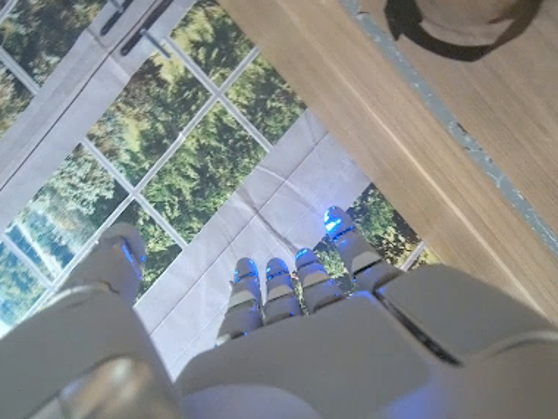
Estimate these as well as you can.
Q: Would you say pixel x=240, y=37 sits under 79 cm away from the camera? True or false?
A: true
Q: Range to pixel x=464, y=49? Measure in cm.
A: The depth is 20.9 cm.
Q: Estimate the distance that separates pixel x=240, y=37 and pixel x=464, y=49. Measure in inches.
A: They're about 15.5 in apart.
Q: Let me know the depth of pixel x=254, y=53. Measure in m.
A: Its depth is about 0.529 m.
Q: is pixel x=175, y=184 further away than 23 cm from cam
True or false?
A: true
